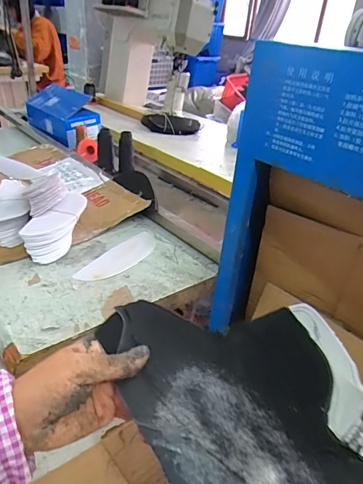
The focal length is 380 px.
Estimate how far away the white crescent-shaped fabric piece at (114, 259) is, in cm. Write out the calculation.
Edges: (74, 279), (153, 235)
True size: about 18.0 cm
Size in pixels = sqrt((153 - 74)^2 + (279 - 235)^2) = 90 px
Depth = focal length * true size / size in pixels = 380 * 18.0 / 90 = 76.0 cm
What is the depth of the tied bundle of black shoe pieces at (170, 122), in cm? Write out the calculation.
Edges: (140, 119), (200, 129)
True size: about 21.1 cm
Size in pixels = sqrt((200 - 140)^2 + (129 - 119)^2) = 61 px
Depth = focal length * true size / size in pixels = 380 * 21.1 / 61 = 131.4 cm
